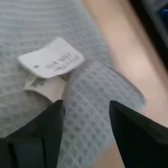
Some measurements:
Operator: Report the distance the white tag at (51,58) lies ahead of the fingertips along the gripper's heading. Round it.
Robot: Approx. 4 centimetres.
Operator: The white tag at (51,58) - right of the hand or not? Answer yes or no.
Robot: No.
